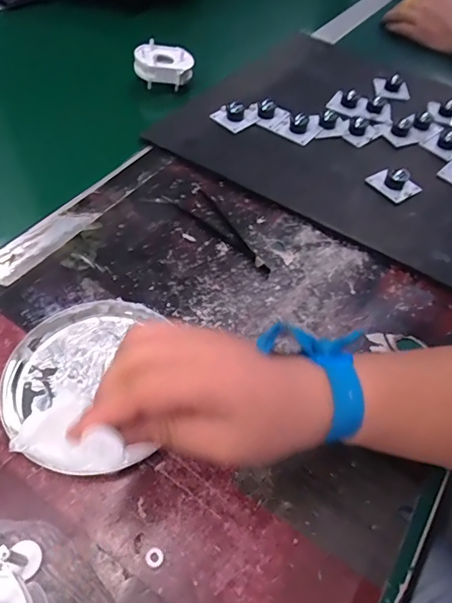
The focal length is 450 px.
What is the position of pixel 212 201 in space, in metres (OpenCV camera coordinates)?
(-0.013, -0.099, 0.449)

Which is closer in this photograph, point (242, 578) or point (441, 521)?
point (242, 578)

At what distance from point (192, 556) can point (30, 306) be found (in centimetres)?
22.1

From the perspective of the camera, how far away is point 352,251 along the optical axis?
16.42 inches

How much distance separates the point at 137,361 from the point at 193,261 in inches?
7.92

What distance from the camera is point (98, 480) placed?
0.288m

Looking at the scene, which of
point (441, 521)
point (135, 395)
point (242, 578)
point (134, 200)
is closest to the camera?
point (135, 395)

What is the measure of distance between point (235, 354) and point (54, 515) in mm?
162

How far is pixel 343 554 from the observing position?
0.893 ft

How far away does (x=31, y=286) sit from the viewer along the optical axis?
1.224 feet

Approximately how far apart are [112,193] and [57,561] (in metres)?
0.318

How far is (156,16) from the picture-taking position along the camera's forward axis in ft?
2.388

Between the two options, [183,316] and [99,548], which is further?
[183,316]

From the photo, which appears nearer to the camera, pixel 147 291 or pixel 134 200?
pixel 147 291

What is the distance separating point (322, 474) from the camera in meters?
0.298

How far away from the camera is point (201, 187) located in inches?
18.09

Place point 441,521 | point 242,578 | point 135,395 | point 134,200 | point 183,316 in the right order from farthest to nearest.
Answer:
point 441,521, point 134,200, point 183,316, point 242,578, point 135,395

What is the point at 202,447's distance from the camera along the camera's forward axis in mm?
214

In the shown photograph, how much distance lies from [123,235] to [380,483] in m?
0.291

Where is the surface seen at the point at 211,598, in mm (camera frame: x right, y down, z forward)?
(-8, 166, 255)

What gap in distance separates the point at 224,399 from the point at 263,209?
280 millimetres

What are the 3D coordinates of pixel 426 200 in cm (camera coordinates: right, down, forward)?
(21.0, -10.6, 47.7)

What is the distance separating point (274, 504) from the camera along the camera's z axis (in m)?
0.286
